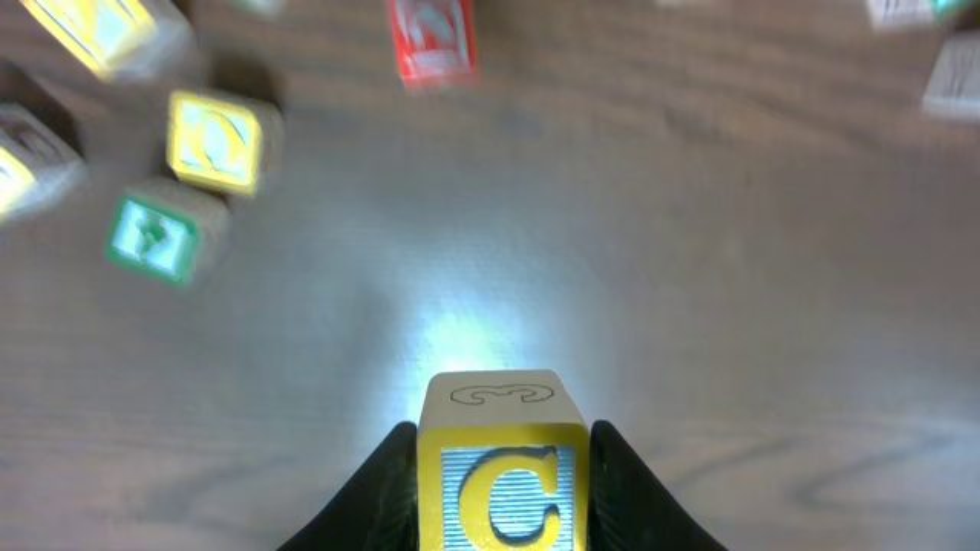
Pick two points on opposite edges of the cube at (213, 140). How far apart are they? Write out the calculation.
True size: about 4.3 cm
Opposite edges: (170, 132), (279, 153)
Size in pixels = sqrt((279 - 170)^2 + (153 - 132)^2) = 111 px
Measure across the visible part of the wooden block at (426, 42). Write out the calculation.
True size: about 2.9 cm
Opposite edges: (396, 46), (475, 38)
Size in pixels = sqrt((475 - 396)^2 + (46 - 38)^2) = 79 px
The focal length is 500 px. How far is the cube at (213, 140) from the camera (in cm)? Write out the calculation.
Distance from the camera = focal length * true size / size in pixels = 500 * 4.3 / 111 = 19.4 cm
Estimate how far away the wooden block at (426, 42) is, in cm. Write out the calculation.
Distance from the camera = focal length * true size / size in pixels = 500 * 2.9 / 79 = 18.4 cm
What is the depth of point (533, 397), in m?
0.095
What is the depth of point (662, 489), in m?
0.068
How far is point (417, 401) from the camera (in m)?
0.272
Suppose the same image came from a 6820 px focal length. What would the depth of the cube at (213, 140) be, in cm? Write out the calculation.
Distance from the camera = focal length * true size / size in pixels = 6820 * 4.3 / 111 = 264.2 cm
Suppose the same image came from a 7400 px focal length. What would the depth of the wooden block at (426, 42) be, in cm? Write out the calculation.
Distance from the camera = focal length * true size / size in pixels = 7400 * 2.9 / 79 = 271.6 cm
